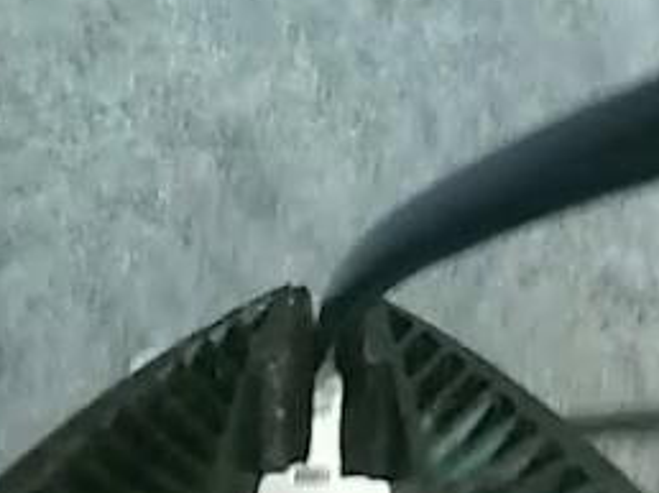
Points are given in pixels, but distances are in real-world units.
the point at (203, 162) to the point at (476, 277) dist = 2.6 inches
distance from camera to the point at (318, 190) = 9.7 inches
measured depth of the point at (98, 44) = 9.1 inches
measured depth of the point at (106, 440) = 4.1 inches
